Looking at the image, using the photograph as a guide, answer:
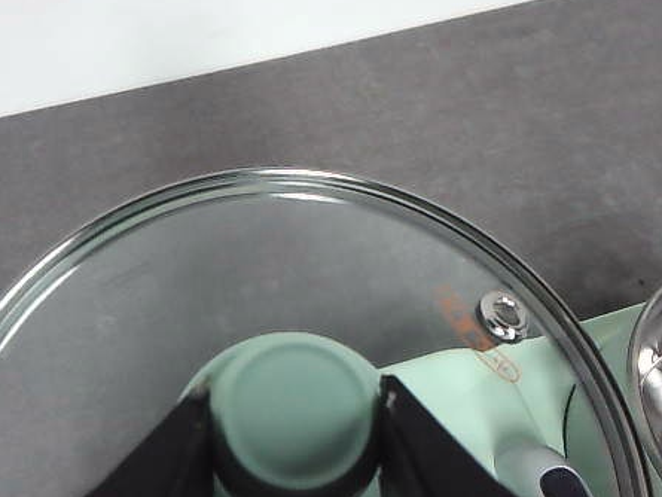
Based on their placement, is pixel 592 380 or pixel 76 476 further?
pixel 76 476

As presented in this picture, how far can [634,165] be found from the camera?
540 millimetres

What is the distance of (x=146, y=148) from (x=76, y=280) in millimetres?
369

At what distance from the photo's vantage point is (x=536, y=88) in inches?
22.67

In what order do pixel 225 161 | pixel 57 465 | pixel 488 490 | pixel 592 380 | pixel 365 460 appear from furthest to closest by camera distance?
pixel 225 161
pixel 57 465
pixel 592 380
pixel 365 460
pixel 488 490

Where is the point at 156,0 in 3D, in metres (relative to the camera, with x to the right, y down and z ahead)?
(-0.129, -0.184, 0.494)

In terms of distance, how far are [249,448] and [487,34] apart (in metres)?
0.57

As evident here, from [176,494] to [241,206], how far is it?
109 millimetres

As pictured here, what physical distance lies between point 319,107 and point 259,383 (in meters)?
0.47

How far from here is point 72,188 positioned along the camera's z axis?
505mm

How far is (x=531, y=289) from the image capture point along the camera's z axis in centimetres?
18.1

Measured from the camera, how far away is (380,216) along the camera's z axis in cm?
18.8

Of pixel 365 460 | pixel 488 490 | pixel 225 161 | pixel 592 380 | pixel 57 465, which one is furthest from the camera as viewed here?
pixel 225 161

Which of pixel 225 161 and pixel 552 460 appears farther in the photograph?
pixel 225 161

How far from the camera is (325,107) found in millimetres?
555

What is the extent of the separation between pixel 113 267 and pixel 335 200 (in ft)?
0.21

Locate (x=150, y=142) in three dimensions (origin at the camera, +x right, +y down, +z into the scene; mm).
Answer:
(-144, -85, 531)

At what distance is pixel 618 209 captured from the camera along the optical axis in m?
0.52

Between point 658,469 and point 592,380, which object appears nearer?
point 592,380

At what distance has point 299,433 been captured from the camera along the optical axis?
0.11m

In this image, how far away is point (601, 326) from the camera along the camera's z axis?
0.43 meters

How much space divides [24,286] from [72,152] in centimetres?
38.2

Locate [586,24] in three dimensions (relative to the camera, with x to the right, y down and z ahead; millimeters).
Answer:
(227, -200, 616)
